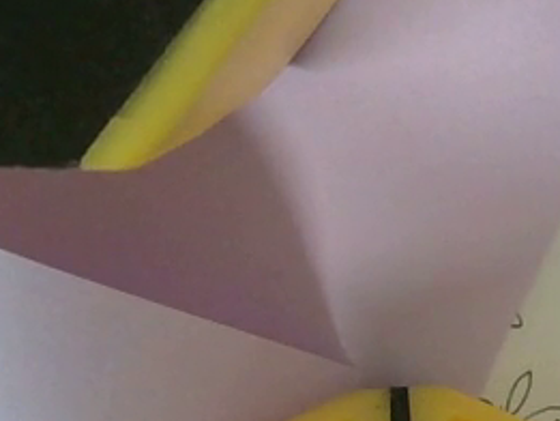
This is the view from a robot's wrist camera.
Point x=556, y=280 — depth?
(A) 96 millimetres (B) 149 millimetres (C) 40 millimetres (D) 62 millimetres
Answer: A
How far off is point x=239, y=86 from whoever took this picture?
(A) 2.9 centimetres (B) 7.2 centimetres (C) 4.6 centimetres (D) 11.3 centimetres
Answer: B
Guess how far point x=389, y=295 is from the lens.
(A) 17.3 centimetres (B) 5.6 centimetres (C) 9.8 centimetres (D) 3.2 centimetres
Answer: C
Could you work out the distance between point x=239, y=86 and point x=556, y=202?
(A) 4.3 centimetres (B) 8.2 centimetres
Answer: A
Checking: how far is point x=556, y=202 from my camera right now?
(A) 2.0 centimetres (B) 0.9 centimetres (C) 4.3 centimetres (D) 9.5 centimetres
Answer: D
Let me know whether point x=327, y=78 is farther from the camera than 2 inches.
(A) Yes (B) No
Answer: A
